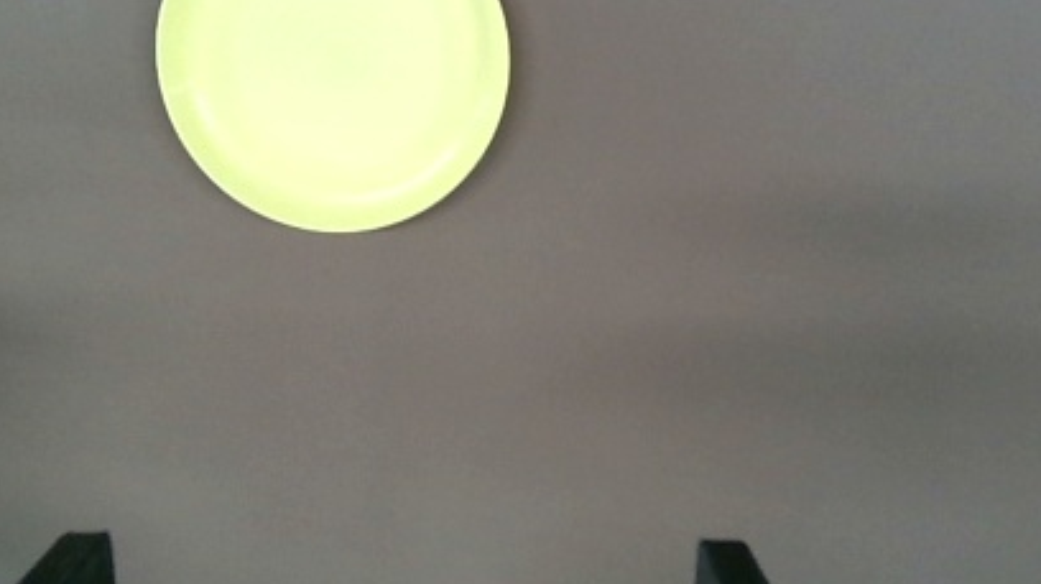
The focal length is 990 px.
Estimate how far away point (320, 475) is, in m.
0.593
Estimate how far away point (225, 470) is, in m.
0.593
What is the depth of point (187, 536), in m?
0.604
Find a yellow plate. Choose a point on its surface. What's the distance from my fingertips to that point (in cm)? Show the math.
Where the fingertips would meet: at (416, 564), depth ≈ 16.4 cm
Yellow plate: at (332, 57), depth ≈ 53.1 cm
Ahead = object depth - fingertip depth = 53.1 - 16.4 = 36.7 cm
Right of the fingertips ≈ -6.9 cm
Down from the fingertips ≈ -13.9 cm
Total distance = √(ahead² + right² + down²) = √(36.7² + (-6.9)² + (-13.9)²) = 39.8 cm
